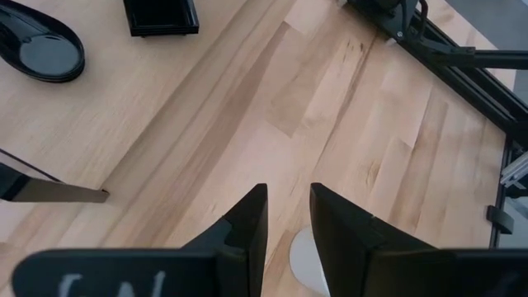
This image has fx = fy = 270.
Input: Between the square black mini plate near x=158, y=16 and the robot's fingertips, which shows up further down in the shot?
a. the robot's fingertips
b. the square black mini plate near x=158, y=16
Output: a
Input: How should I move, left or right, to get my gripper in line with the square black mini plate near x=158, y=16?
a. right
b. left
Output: b
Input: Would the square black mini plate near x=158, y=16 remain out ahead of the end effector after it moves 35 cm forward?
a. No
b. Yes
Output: a
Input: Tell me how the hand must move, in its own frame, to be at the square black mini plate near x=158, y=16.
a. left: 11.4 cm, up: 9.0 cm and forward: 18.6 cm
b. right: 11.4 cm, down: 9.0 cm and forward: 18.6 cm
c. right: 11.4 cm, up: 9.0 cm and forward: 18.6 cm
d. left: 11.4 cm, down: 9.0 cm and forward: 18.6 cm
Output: a
